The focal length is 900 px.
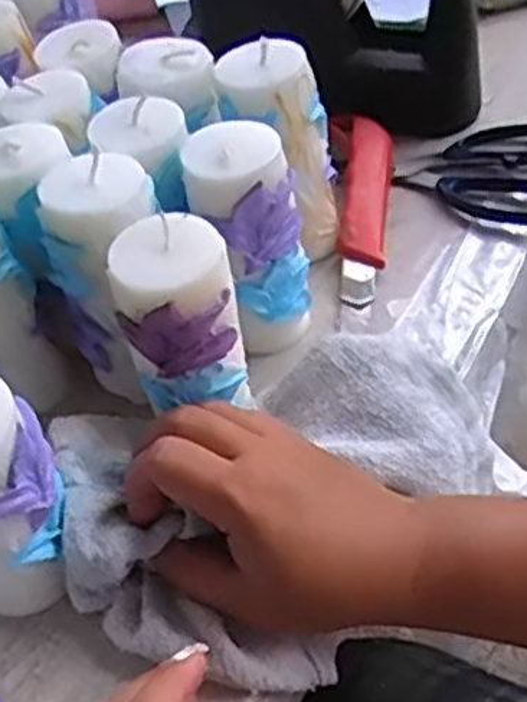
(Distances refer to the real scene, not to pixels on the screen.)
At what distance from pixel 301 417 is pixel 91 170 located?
0.14m

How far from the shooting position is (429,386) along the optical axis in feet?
1.40

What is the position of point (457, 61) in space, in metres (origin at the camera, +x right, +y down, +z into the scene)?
(0.118, -0.175, 0.555)

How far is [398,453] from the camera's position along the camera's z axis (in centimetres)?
40.2

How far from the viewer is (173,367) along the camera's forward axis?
38.4 centimetres

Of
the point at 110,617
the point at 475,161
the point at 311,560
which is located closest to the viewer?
the point at 311,560

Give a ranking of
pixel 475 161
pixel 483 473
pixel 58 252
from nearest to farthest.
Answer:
pixel 58 252
pixel 483 473
pixel 475 161

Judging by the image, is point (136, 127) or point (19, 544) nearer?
point (19, 544)

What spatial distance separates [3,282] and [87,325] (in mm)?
42

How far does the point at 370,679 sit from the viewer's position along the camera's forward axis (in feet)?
1.65

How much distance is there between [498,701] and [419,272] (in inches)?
9.57

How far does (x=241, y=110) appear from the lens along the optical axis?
454 mm

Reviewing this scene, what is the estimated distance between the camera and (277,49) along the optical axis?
1.493 ft

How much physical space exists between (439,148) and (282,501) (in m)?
0.32

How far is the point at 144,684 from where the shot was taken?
299 mm

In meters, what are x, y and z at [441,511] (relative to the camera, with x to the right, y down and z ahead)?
(0.073, 0.066, 0.360)

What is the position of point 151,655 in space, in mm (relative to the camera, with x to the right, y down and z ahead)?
(-44, 121, 353)

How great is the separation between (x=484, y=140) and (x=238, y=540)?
0.33m

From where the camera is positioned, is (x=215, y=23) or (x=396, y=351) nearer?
(x=396, y=351)

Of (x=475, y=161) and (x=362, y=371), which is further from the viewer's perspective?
(x=475, y=161)

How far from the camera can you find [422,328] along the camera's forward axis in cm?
46.7

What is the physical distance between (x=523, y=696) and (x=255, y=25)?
0.44 metres

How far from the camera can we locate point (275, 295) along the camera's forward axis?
0.45m
